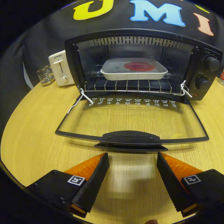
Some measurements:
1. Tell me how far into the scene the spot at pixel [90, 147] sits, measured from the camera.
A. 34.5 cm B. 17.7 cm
B
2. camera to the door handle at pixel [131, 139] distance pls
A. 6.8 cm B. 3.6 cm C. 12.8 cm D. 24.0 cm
C
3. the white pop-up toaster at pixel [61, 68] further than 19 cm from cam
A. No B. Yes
B
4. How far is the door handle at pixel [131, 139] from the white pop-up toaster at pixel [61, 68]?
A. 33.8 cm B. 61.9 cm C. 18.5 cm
A
